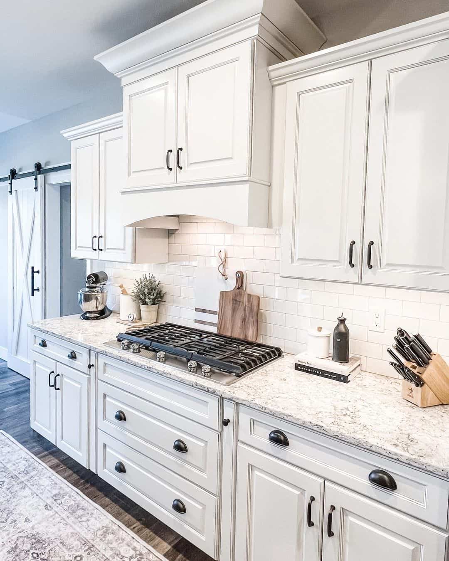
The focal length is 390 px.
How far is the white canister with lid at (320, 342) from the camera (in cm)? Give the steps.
Edge pixels: (318, 326), (318, 358)
True span ≈ 15.9 cm
Span in the image = 358 − 326 = 32 px
Distance = focal length × true span / span in the image = 390 × 15.9 / 32 = 193.8 cm
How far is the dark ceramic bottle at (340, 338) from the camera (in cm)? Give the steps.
Edge pixels: (342, 314), (341, 363)
True span ≈ 23.8 cm
Span in the image = √((342 − 341)² + (363 − 314)²) = 49 px
Distance = focal length × true span / span in the image = 390 × 23.8 / 49 = 189.4 cm
